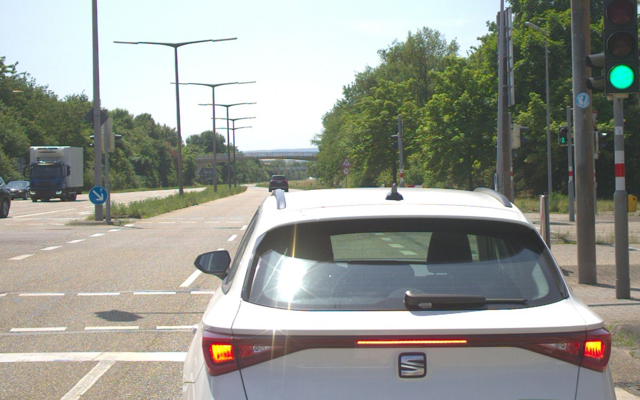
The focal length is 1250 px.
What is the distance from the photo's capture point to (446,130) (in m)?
63.7

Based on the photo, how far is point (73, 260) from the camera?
22013mm

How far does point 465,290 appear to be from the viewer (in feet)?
15.4

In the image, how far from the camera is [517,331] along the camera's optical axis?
4309 mm

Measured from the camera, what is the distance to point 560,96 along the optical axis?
4977cm

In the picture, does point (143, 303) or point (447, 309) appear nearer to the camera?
point (447, 309)

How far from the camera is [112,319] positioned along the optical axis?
1318 centimetres

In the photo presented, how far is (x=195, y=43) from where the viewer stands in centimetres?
6951

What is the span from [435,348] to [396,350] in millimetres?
131

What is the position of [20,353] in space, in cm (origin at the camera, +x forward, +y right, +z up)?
(1086, -260, -132)

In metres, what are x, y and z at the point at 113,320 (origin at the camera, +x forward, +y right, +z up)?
(13.03, -2.15, -1.24)

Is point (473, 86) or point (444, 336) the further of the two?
point (473, 86)

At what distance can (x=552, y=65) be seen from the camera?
2382 inches

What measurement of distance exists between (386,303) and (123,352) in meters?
6.82

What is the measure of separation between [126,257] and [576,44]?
4145 centimetres

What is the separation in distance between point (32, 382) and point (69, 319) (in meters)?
4.05

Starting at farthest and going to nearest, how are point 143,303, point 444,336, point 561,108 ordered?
1. point 561,108
2. point 143,303
3. point 444,336

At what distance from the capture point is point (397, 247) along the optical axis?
474 centimetres

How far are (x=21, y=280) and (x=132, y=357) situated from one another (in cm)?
809

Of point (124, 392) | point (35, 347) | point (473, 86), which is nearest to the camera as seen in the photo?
point (124, 392)

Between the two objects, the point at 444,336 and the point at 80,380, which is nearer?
the point at 444,336

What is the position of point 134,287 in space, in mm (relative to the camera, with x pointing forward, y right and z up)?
(16839, -2487, -1172)

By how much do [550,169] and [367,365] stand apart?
57320 mm
